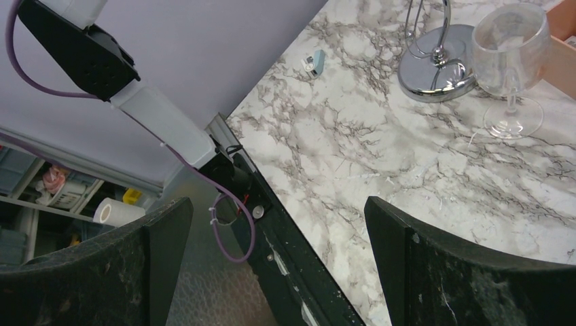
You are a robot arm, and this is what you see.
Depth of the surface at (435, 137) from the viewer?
466 mm
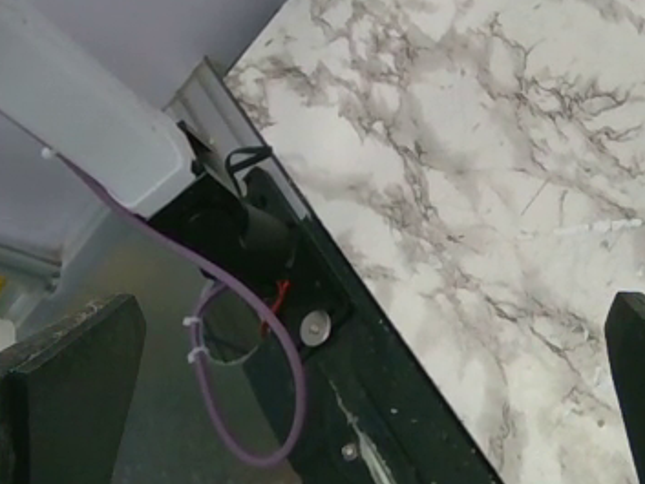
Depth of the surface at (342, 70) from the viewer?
709 mm
